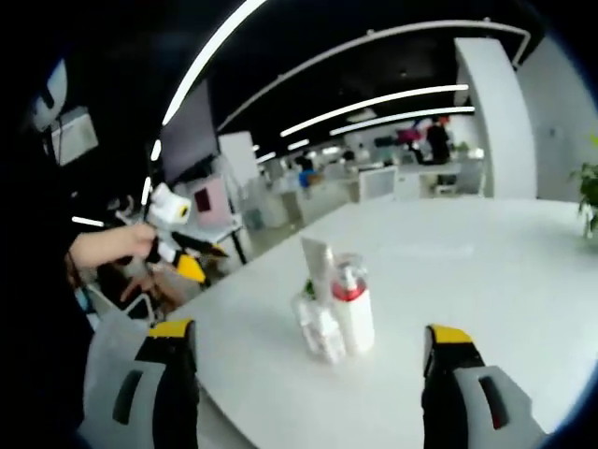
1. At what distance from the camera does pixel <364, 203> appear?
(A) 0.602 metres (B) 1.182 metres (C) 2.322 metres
B
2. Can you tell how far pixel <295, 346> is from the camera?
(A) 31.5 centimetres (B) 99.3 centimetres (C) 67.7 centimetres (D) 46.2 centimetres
A
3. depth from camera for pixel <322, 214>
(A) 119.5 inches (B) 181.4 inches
A
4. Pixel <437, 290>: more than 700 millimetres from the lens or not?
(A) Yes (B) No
B
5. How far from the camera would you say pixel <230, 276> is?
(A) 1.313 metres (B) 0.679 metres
B
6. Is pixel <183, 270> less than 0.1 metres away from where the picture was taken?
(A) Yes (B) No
B
